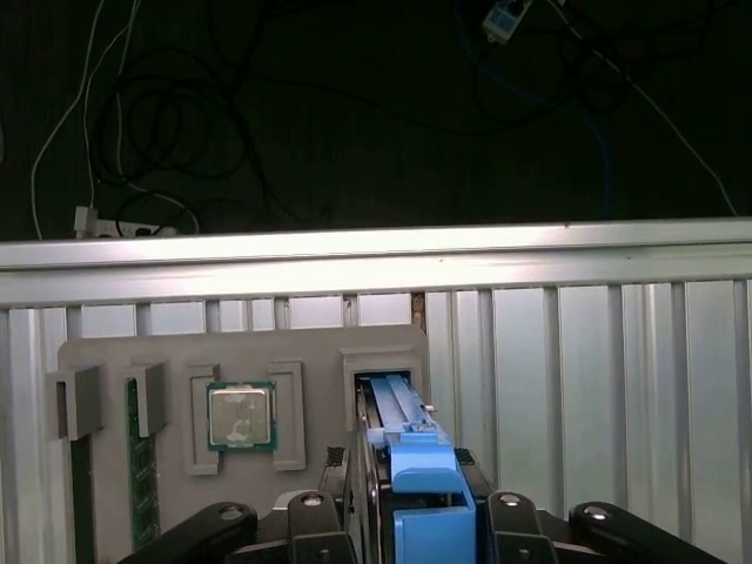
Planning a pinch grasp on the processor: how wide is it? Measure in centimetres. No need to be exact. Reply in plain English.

My estimate is 4cm.

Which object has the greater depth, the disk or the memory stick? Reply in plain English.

The memory stick is the farther one.

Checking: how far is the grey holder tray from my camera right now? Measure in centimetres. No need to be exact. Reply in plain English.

Close to 26cm.

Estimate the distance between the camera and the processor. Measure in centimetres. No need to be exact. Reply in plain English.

I'd estimate 25cm.

